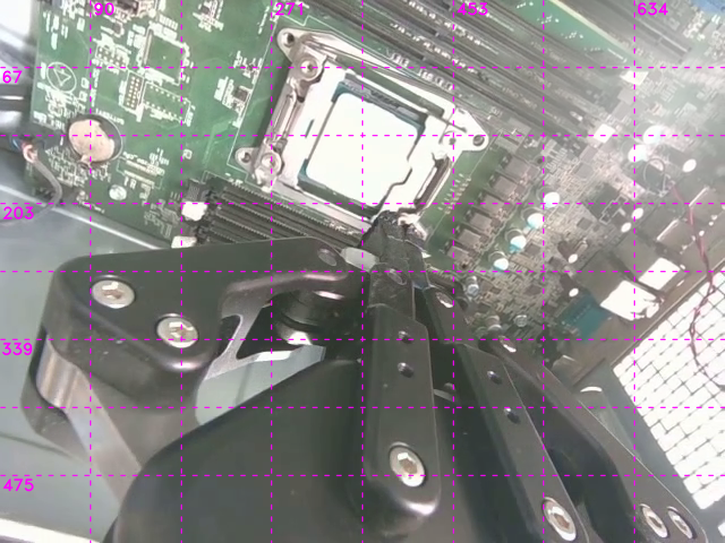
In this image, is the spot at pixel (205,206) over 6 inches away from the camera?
yes
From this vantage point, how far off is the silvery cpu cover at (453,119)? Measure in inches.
about 7.9 inches
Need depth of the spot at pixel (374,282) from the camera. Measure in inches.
about 4.6 inches
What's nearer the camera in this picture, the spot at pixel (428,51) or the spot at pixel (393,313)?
the spot at pixel (393,313)
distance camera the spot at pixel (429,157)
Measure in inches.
about 8.0 inches
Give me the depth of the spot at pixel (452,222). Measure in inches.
about 9.0 inches
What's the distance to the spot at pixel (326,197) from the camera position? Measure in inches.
about 8.7 inches
